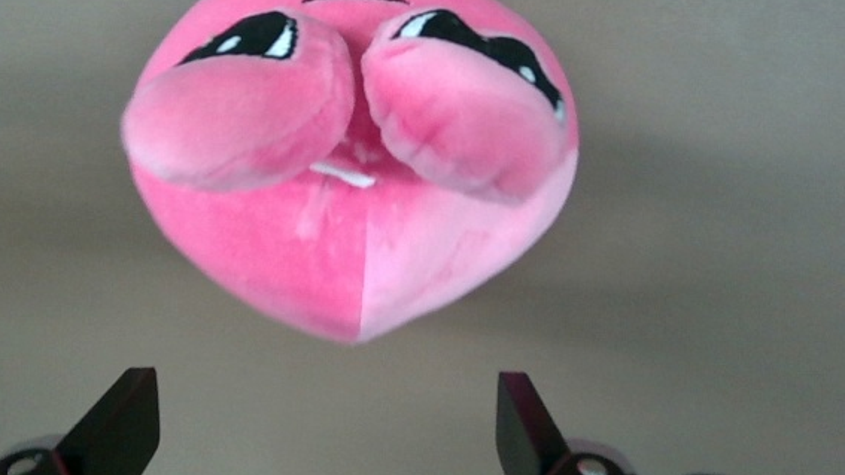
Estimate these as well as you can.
How do I get my jaws over to the toy at (355, 146)? Need all three directions. Measure in cm.
0.6 to the right, 6.8 up, 0.9 forward

